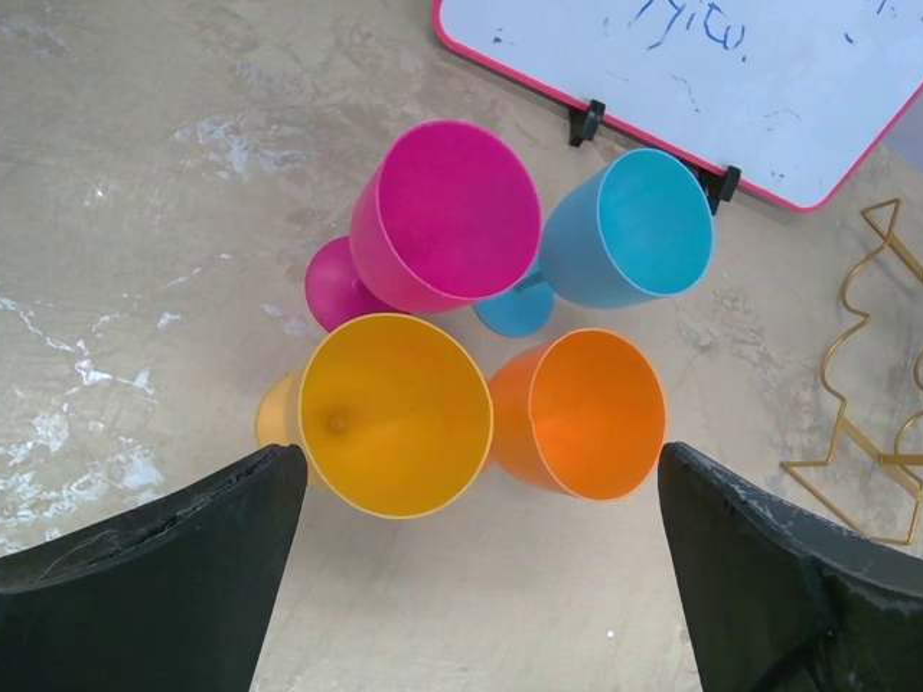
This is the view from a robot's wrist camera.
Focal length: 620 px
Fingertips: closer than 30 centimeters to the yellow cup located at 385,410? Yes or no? yes
